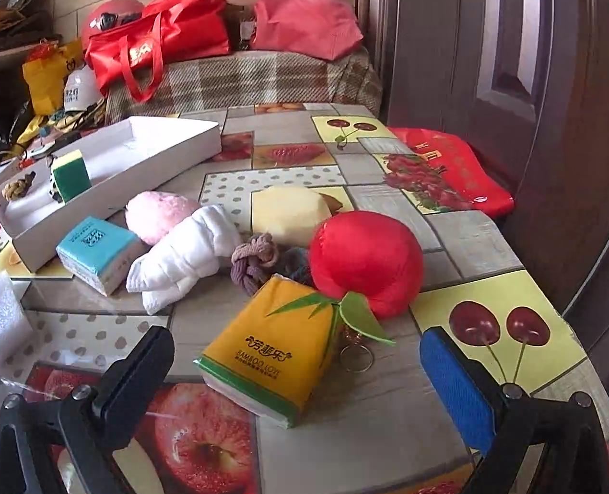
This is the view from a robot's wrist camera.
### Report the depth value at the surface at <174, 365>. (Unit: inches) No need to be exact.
About 6 inches

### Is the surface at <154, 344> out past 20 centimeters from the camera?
No

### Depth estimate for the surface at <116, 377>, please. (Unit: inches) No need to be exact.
About 3 inches

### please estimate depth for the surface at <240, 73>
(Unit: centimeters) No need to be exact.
About 63 centimeters

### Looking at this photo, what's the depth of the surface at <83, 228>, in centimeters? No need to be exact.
About 20 centimeters

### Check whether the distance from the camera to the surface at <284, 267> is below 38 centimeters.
Yes

